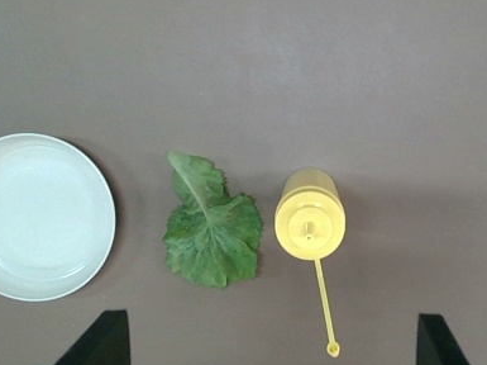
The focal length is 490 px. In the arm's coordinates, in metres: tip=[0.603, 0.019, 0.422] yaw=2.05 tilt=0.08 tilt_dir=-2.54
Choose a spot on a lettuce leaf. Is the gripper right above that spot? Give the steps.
Lettuce leaf: pixel (213, 235)
Where the gripper would land: (298, 206)
Error right in the picture ≈ -0.104 m
Error up in the picture ≈ -0.057 m
Picture right, in the arm's axes = (cos(yaw), sin(yaw)) = (cos(2.05), sin(2.05)) = (-0.461, 0.887)
Picture up, in the arm's axes = (-sin(yaw), cos(yaw)) = (-0.887, -0.461)
Move = error right × picture right + error up × picture up = -0.104 × (-0.461, 0.887) + (-0.057) × (-0.887, -0.461) = (0.099, -0.066) m
Target = tip + move = (0.603, 0.019) + (0.099, -0.066) = (0.702, -0.047) m
Distance to move = √(0.099² + (-0.066)²) = 0.119 m
Lined up (within 0.02 m)? 0.119 ≥ 0.02, so no
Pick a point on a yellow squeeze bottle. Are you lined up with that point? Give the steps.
Yellow squeeze bottle: pixel (311, 218)
Where the gripper would land: (298, 206)
Error right in the picture ≈ 0.012 m
Error up in the picture ≈ -0.008 m
Picture right, in the arm's axes = (cos(yaw), sin(yaw)) = (cos(2.05), sin(2.05)) = (-0.461, 0.887)
Picture up, in the arm's axes = (-sin(yaw), cos(yaw)) = (-0.887, -0.461)
Move = error right × picture right + error up × picture up = 0.012 × (-0.461, 0.887) + (-0.008) × (-0.887, -0.461) = (0.002, 0.014) m
Target = tip + move = (0.603, 0.019) + (0.002, 0.014) = (0.605, 0.033) m
Distance to move = √(0.002² + 0.014²) = 0.014 m
Lined up (within 0.02 m)? 0.014 < 0.02, so yes
